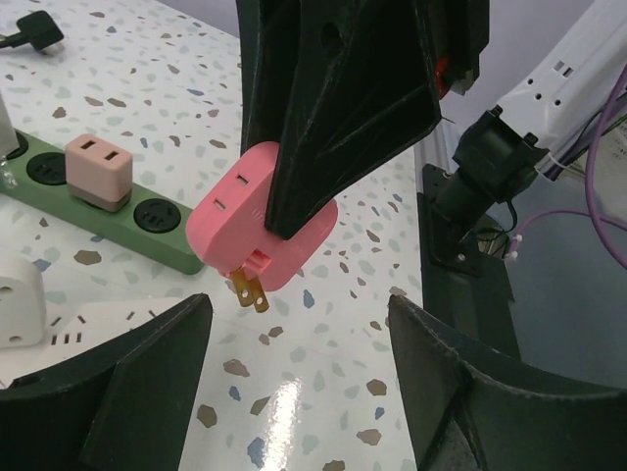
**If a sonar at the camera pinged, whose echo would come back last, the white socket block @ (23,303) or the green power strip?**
the green power strip

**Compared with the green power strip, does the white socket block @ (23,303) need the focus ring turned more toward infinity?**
no

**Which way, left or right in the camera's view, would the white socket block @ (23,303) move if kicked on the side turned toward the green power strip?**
left

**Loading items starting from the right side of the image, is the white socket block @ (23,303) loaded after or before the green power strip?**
after

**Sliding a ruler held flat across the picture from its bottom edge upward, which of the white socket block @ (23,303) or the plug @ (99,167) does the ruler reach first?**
the white socket block

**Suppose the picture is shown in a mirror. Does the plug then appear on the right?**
yes

